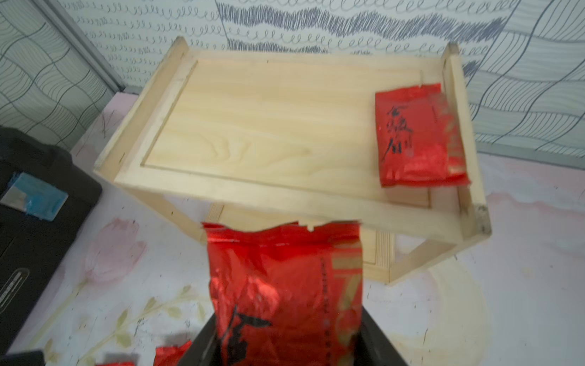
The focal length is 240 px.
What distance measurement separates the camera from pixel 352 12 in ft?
1.115

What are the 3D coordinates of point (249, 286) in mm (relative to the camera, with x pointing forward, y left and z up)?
(71, 13, -29)

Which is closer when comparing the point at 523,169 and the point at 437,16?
the point at 437,16

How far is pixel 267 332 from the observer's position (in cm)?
6.9

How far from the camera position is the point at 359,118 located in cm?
22.4

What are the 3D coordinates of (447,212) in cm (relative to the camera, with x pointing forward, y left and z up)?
(17.2, -11.0, -2.0)

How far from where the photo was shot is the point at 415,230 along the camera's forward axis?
169 millimetres

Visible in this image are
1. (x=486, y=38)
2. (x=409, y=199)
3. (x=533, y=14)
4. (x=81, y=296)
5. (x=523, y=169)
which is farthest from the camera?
(x=523, y=169)

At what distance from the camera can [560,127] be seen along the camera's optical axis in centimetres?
39.6

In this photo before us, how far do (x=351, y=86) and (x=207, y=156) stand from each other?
157 mm

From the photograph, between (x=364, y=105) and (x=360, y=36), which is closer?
(x=364, y=105)

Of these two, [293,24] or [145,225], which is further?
[145,225]

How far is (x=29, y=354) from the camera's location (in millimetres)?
189

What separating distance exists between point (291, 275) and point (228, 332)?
0.024m

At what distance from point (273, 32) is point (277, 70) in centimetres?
18.1

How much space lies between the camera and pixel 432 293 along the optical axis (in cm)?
34.2

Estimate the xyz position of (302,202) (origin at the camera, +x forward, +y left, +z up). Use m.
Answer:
(0.187, -0.008, -0.014)

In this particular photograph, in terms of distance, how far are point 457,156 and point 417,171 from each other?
2.7 centimetres

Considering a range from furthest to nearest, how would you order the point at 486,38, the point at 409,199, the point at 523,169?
the point at 523,169, the point at 486,38, the point at 409,199

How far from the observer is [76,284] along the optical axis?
1.276ft

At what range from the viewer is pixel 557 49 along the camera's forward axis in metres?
0.311

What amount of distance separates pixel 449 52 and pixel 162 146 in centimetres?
29.0

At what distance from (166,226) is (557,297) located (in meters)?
0.594
